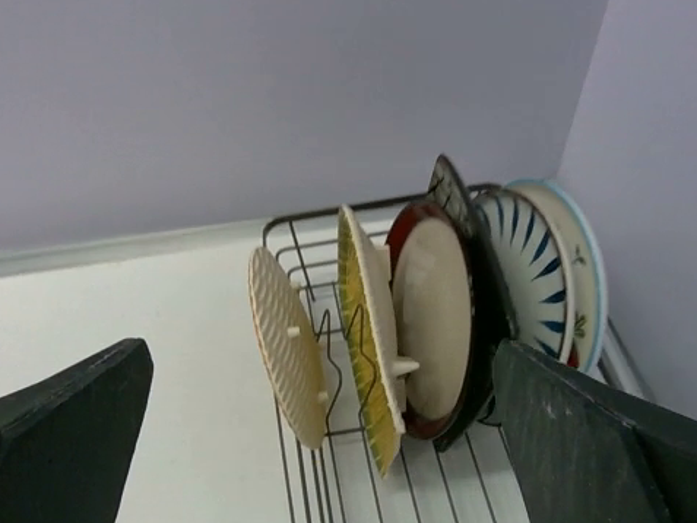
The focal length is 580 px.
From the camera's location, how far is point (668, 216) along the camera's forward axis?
1.735 feet

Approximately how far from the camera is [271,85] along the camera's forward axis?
0.59 m

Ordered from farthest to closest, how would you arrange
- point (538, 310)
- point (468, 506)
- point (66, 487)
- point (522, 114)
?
point (522, 114)
point (468, 506)
point (538, 310)
point (66, 487)

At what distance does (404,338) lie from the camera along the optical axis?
1.711ft

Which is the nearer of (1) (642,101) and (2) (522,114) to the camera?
(1) (642,101)

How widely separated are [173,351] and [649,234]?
0.49m

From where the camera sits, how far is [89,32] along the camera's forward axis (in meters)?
0.52

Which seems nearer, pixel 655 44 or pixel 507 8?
pixel 655 44

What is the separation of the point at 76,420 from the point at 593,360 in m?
0.38

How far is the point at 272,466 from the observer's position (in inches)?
20.46

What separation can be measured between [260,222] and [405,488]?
369mm

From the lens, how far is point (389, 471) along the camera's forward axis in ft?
1.67

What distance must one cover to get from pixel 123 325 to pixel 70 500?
566 mm

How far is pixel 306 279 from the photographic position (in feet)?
2.09

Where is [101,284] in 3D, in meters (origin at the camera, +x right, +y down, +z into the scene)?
(-0.295, 0.027, 0.671)

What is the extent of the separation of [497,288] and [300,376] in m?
0.16

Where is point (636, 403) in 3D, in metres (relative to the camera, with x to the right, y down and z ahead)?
(0.048, 0.024, 0.099)

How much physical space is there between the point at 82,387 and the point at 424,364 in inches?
15.26

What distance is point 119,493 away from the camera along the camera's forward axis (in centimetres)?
12.5

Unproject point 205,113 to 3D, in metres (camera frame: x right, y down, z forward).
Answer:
(-0.153, -0.158, 0.608)

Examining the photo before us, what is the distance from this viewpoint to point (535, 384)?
4.70 inches

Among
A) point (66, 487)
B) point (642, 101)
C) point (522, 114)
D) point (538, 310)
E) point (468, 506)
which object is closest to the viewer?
point (66, 487)

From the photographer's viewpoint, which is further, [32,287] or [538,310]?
[32,287]
